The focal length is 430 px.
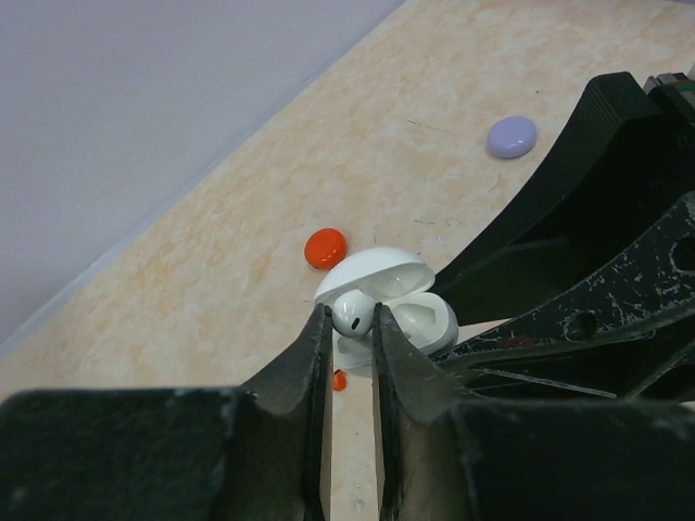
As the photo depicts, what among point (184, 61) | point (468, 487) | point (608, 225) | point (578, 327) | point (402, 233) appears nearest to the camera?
point (468, 487)

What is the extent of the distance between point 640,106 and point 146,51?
611 millimetres

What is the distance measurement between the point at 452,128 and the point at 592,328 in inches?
17.09

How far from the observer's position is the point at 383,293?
0.155 meters

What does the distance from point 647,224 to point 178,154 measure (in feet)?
2.159

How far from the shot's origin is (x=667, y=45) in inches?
17.23

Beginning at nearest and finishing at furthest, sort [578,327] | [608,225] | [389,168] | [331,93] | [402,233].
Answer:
1. [578,327]
2. [608,225]
3. [402,233]
4. [389,168]
5. [331,93]

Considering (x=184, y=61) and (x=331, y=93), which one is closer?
(x=184, y=61)

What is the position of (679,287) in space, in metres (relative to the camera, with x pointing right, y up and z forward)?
(0.072, -0.006, 0.093)

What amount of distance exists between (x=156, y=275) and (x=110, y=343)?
10.9cm

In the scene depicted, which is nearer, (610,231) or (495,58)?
(610,231)

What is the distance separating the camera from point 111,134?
58.7 centimetres

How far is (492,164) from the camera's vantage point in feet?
1.488

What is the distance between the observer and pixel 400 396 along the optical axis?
0.242 feet

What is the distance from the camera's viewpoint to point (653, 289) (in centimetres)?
9.8

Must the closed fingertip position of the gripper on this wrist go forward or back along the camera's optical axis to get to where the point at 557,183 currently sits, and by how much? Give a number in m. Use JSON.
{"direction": "back", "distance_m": 0.019}

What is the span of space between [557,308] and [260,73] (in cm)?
64.2

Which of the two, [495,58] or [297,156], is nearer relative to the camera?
[495,58]

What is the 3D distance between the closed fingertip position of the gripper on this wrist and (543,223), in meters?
0.069

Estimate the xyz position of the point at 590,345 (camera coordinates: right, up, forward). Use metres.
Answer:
(0.063, -0.022, 0.111)

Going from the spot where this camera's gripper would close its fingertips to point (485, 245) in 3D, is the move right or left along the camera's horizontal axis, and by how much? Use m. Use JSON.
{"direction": "right", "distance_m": 0.046}

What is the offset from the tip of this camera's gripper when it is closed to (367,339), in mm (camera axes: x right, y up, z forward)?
(4, -9, 2)

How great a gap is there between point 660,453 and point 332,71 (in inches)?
28.73

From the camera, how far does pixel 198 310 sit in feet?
1.730

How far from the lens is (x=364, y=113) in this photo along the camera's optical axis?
1.947 ft

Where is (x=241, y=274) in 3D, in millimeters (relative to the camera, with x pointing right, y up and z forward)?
(-139, -16, 529)

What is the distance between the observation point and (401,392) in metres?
0.076
